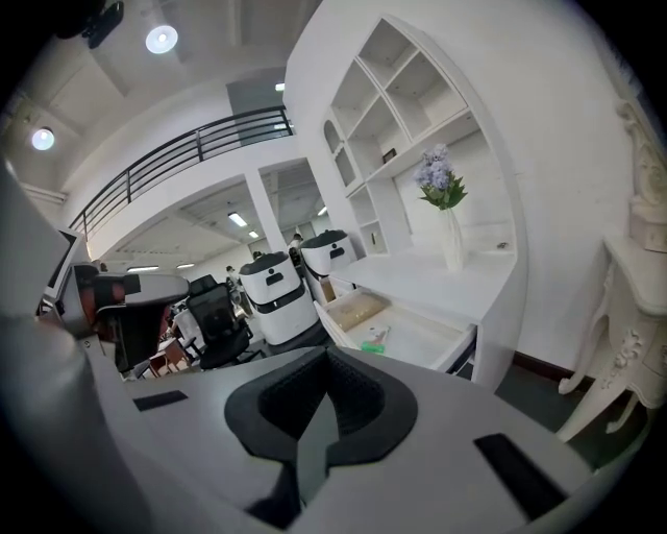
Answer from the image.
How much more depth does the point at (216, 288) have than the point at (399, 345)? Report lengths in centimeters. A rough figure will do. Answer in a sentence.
The point at (216, 288) is farther from the camera than the point at (399, 345) by 108 cm.
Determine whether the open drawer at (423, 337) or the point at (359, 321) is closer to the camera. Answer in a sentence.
Depth-wise, of the open drawer at (423, 337) and the point at (359, 321), the nearer is the open drawer at (423, 337).
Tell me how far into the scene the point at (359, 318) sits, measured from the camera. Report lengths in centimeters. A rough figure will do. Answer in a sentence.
The depth of the point at (359, 318) is 61 cm.
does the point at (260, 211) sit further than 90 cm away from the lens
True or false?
True
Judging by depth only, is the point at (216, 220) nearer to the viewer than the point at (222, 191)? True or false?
False
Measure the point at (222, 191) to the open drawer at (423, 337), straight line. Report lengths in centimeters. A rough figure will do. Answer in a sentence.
Between the point at (222, 191) and the open drawer at (423, 337), the distance is 338 cm.
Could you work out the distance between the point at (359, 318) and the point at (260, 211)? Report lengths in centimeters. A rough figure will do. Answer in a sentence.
distance from the point at (359, 318) to the point at (260, 211) is roughly 201 cm
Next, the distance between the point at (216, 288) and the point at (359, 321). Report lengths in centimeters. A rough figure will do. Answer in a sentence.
The distance separating the point at (216, 288) and the point at (359, 321) is roughly 164 cm.
